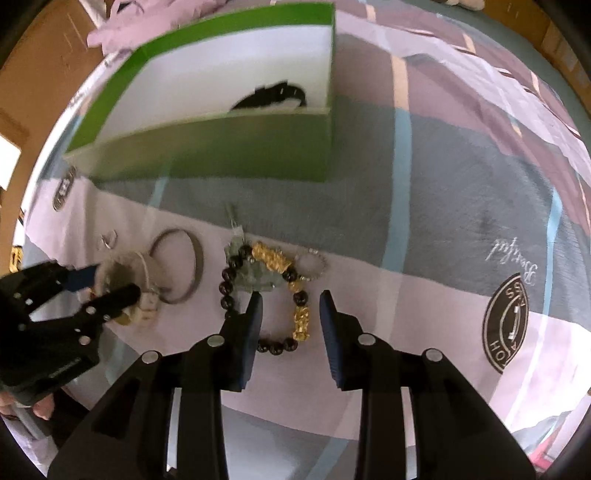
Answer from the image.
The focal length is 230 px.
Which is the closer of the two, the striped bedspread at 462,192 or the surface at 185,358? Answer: the surface at 185,358
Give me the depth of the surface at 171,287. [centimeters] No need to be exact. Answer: 16 cm
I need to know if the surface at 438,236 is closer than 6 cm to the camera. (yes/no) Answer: no
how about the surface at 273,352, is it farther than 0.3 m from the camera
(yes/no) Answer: no
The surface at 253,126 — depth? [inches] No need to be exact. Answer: 4 in
